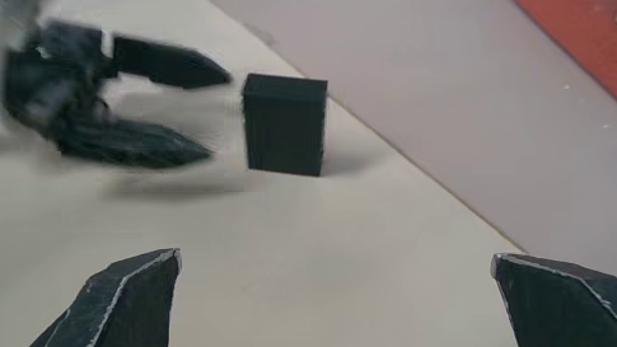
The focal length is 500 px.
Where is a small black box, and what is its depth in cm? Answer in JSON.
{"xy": [284, 107], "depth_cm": 25.6}
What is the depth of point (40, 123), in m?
0.243
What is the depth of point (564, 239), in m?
0.270
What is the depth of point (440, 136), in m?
0.324
